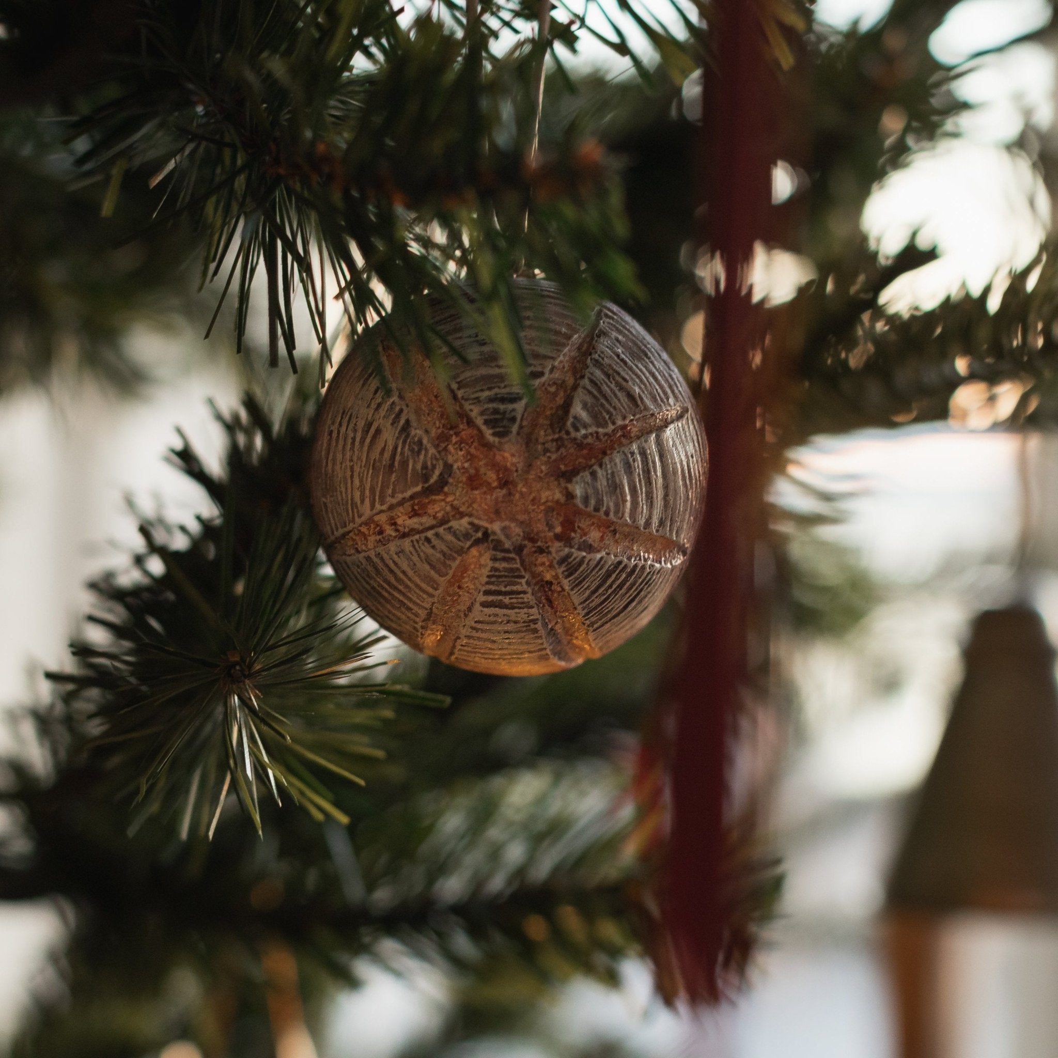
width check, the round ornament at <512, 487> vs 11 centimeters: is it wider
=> Nope
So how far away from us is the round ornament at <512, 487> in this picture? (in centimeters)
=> 28.7
